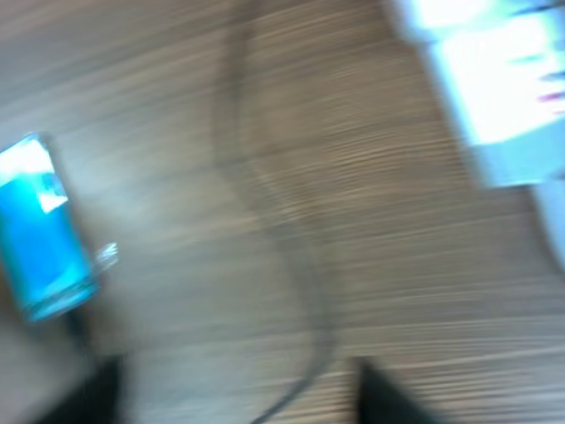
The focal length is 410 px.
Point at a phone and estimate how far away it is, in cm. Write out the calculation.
Position in the image: (14, 184)
Edges: (2, 152), (67, 310)
Apparent size = sqrt((67 - 2)**2 + (310 - 152)**2) = 171 px
Actual size ~ 14.3 cm
Depth = focal length * actual size / apparent size = 410 * 14.3 / 171 = 34.3 cm
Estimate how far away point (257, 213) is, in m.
0.306
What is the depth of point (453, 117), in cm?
27.4
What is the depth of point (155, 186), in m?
0.322
